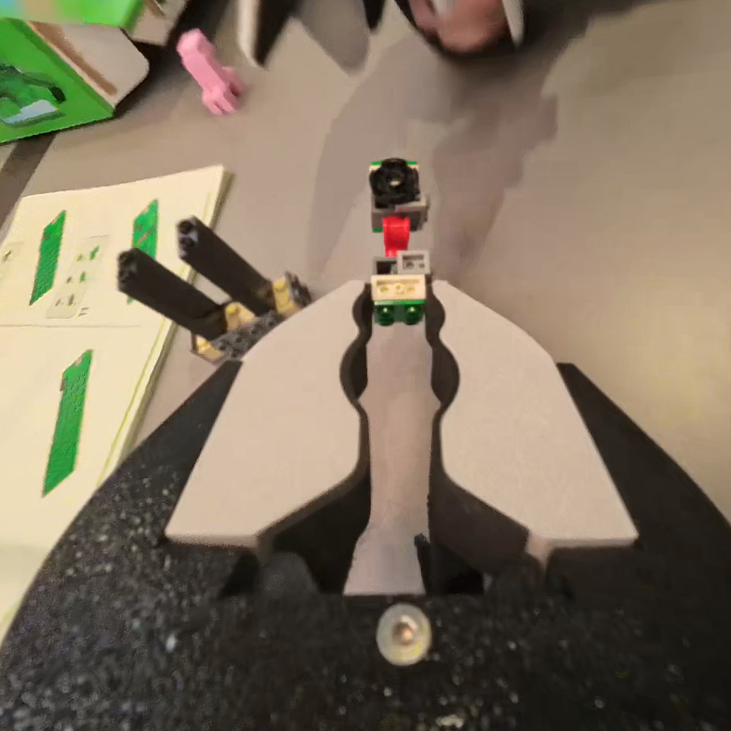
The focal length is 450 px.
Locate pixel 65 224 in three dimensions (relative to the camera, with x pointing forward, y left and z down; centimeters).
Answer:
(29.6, 18.9, -9.4)

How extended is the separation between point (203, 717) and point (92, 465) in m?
0.195

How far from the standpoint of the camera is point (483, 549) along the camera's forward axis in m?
0.073

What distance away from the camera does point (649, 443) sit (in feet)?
0.248

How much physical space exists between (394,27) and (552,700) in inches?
12.00

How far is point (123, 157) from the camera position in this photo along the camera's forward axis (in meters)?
0.305

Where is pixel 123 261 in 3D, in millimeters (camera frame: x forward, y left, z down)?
(159, 82, -38)

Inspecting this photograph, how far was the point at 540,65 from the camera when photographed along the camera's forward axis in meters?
0.195

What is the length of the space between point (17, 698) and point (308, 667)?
0.102ft

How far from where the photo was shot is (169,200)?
263 millimetres

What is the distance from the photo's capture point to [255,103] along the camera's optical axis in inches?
10.65

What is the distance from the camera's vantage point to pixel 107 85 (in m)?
0.309

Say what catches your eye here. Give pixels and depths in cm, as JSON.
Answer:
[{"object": "open instruction booklet", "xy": [34, 333], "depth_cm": 26.7}, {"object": "small lego assembly", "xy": [398, 240], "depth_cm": 13.7}, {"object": "green box", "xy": [34, 41], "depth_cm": 27.5}]

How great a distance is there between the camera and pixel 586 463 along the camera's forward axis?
7.4 centimetres
